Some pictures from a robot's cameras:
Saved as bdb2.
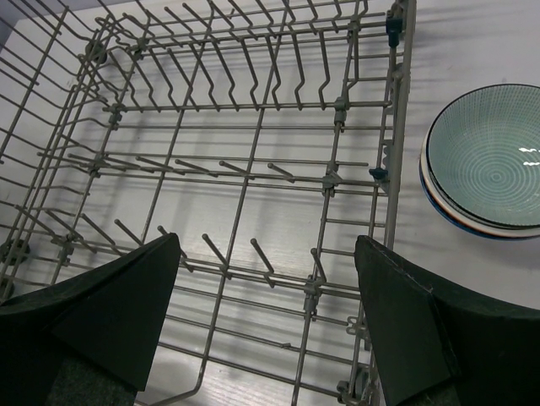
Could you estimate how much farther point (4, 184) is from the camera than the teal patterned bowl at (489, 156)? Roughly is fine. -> 0.25 metres farther.
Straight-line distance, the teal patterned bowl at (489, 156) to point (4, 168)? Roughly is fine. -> Somewhere around 0.68 metres.
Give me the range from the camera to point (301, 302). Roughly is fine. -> About 0.31 metres from the camera.
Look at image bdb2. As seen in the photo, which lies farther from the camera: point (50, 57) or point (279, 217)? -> The farther one is point (50, 57).
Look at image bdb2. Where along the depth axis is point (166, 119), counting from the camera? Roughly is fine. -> Around 0.45 metres.
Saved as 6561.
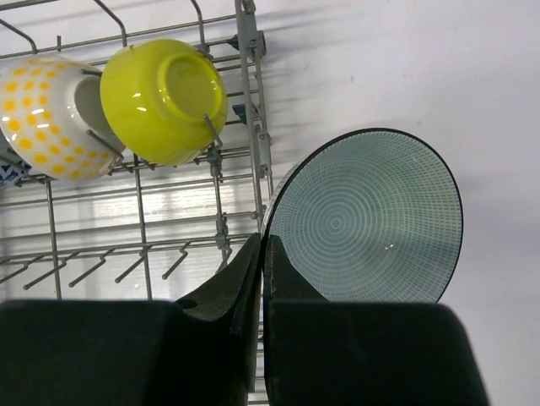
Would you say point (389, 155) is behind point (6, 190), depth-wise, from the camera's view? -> No.
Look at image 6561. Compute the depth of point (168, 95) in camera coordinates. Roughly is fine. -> Maybe 0.25 metres.
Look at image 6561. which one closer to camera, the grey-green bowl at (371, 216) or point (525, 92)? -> The grey-green bowl at (371, 216) is nearer the lens.
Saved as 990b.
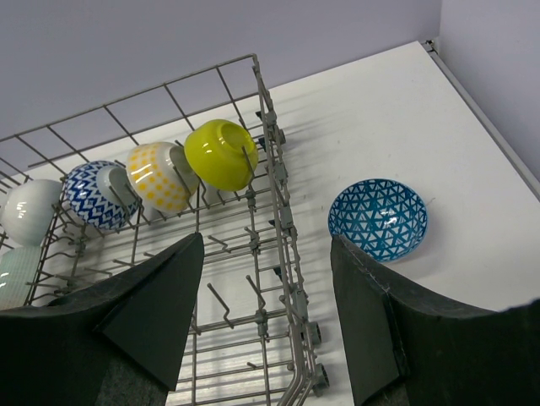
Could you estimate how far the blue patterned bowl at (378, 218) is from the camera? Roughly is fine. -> Depth: 0.45 metres.
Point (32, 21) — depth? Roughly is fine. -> I'd say 0.54 metres.
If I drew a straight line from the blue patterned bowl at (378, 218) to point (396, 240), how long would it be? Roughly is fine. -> That's roughly 0.04 metres.
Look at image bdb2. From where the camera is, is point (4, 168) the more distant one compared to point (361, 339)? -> Yes.
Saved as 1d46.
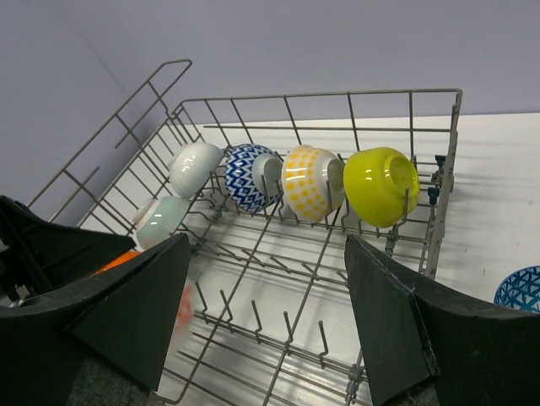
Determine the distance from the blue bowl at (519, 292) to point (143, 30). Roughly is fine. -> About 0.83 metres apart.
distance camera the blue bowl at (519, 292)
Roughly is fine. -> Its depth is about 0.36 metres.
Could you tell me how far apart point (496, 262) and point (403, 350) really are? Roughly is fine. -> Straight line: 0.43 metres.
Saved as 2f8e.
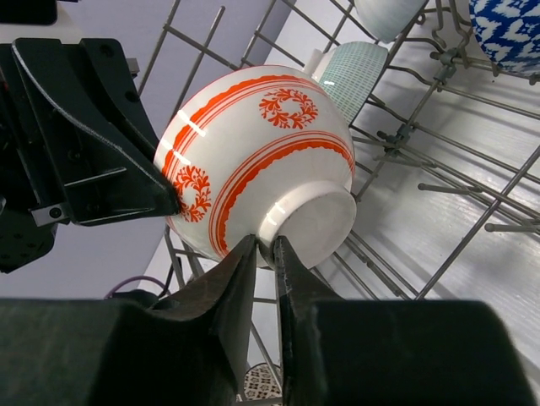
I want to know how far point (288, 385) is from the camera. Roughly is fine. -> Estimated at 0.07 metres.
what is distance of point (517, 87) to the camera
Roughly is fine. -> Maybe 0.28 metres.
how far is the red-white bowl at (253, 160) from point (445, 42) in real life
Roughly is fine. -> Straight line: 0.30 metres.
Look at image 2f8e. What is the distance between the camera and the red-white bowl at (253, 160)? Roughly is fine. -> Estimated at 0.14 metres.
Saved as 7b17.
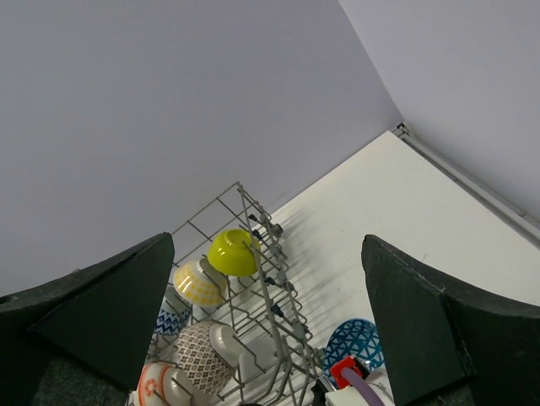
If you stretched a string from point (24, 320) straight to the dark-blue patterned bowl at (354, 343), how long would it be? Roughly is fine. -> The distance is about 0.42 metres.
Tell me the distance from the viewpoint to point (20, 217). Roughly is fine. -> Close to 0.75 metres.
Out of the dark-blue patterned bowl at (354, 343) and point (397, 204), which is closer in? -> The dark-blue patterned bowl at (354, 343) is nearer the lens.
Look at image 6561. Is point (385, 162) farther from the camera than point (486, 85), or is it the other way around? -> Point (486, 85), by depth.
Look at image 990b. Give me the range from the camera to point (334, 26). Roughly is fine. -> It's roughly 0.62 metres from the lens.
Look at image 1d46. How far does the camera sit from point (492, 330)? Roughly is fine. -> Somewhere near 0.05 metres.
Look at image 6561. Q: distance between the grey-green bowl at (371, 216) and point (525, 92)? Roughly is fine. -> My estimate is 0.31 metres.
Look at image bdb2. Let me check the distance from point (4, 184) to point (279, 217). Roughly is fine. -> Best guess: 0.47 metres.
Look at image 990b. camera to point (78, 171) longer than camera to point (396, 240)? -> Yes.
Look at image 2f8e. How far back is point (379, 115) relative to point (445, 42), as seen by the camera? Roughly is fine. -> Point (379, 115) is 0.05 metres farther back.
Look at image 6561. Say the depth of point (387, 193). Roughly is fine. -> Point (387, 193) sits about 0.17 metres away.
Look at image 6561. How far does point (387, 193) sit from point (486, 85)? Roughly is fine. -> I'd say 0.28 metres.
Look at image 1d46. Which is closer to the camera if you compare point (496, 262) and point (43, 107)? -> I'd say point (496, 262).
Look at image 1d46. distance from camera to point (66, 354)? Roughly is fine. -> Approximately 0.07 metres.
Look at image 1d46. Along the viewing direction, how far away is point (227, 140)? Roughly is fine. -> Somewhere near 0.76 metres.
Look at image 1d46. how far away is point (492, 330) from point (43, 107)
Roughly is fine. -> I'd say 0.95 metres.
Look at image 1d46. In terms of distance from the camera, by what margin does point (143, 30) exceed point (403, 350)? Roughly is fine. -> Just about 0.66 metres.
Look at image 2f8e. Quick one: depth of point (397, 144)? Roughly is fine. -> The camera is 0.34 metres from point (397, 144).
